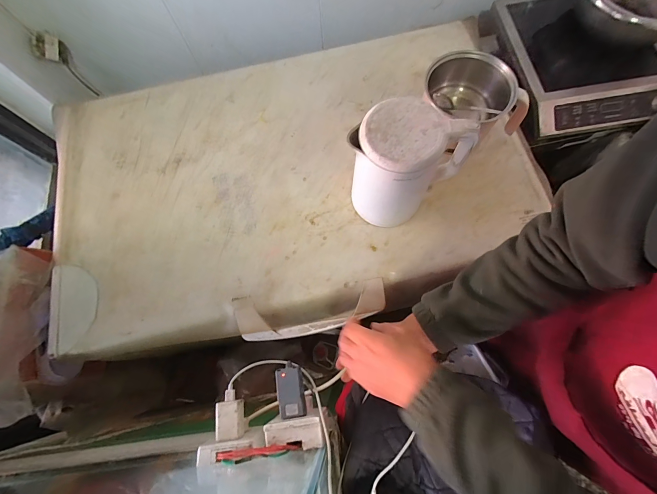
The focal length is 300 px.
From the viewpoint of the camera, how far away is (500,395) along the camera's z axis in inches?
19.93

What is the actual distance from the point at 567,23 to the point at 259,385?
133.1 cm

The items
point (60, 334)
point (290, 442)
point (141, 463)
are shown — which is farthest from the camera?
point (60, 334)

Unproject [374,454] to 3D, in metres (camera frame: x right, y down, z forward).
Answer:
(0.075, 0.336, 0.486)

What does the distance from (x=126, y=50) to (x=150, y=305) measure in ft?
2.566

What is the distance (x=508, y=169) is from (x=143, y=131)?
2.872 feet

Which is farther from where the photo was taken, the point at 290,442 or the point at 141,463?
the point at 141,463

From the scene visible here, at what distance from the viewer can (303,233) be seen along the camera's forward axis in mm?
652

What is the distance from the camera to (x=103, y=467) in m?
0.517

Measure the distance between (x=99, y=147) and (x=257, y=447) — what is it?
78.7 cm

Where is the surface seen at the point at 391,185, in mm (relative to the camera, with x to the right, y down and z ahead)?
(102, -100, 490)

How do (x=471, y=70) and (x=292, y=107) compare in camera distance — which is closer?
(x=471, y=70)

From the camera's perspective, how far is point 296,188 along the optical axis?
0.682 meters

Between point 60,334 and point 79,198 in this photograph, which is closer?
point 60,334

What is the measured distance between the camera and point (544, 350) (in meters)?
0.486

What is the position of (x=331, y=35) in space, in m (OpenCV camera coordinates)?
(0.011, -0.742, 1.052)

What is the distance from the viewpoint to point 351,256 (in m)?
0.632

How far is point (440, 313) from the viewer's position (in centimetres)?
43.7

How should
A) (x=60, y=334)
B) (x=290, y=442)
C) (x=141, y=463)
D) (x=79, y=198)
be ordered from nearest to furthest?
(x=290, y=442) → (x=141, y=463) → (x=60, y=334) → (x=79, y=198)

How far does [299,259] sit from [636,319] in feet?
1.647

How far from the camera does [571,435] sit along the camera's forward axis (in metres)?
0.451

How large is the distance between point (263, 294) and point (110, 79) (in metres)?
0.905

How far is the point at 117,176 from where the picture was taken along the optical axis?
0.723 meters
